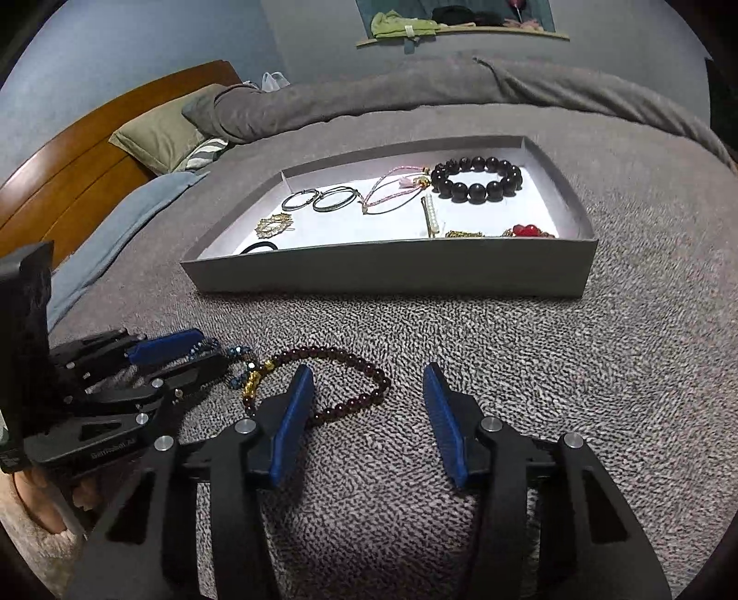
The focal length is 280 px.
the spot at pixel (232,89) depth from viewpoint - 34 in
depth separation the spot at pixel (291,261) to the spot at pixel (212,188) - 15 in
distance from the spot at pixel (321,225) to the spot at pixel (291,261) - 4 in
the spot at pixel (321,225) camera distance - 10 in
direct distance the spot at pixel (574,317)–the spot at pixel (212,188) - 26 in
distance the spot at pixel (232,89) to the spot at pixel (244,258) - 49 in
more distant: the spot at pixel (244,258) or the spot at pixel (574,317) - the spot at pixel (244,258)
